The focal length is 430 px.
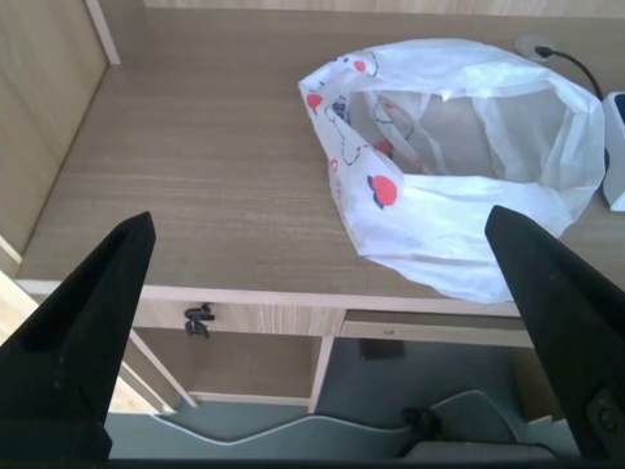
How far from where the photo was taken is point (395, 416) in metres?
1.02

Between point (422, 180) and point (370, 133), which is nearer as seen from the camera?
point (422, 180)

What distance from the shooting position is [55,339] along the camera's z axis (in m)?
0.08

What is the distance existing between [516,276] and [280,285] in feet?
0.96

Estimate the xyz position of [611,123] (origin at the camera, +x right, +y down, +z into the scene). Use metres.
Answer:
(0.301, -0.112, 0.463)

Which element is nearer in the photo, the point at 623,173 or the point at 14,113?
the point at 14,113

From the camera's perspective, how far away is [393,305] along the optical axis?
402 millimetres

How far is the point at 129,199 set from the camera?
43.8 centimetres

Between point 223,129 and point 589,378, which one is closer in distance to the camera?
point 589,378

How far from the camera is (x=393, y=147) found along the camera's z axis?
484 millimetres

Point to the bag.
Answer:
(449, 143)

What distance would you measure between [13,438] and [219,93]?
1.740 ft

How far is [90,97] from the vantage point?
521 millimetres

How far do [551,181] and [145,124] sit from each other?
44.7cm

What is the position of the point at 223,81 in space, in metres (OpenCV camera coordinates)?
(-0.116, -0.198, 0.556)

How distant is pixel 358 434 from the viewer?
0.99 metres

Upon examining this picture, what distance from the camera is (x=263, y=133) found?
50.6 centimetres

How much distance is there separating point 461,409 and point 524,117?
2.518ft
